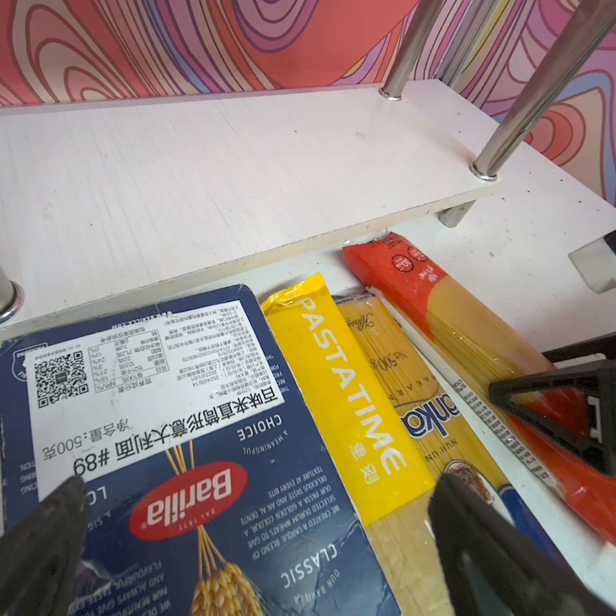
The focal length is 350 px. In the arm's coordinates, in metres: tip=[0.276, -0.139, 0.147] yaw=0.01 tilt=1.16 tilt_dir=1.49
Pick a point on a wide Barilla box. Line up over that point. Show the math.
Wide Barilla box: at (167, 405)
Spot straight below the gripper: (227, 532)
Gap right in the image ≈ -0.032 m
Gap up in the image ≈ 0.048 m
Image right, in the arm's axes = (cos(yaw), sin(yaw)) = (cos(0.01), sin(0.01)) = (1.000, 0.010)
Image up, in the arm's axes = (-sin(yaw), cos(yaw)) = (-0.010, 1.000)
Move = gap right * image right + gap up * image up = -0.032 * (1.000, 0.010) + 0.048 * (-0.010, 1.000) = (-0.032, 0.048) m
Target = tip + move = (0.276, -0.139) + (-0.032, 0.048) = (0.244, -0.091) m
Length of the move = sqrt((-0.032)^2 + 0.048^2) = 0.058 m
Lined up to begin with (within 0.02 m)? 0.058 >= 0.02, so no
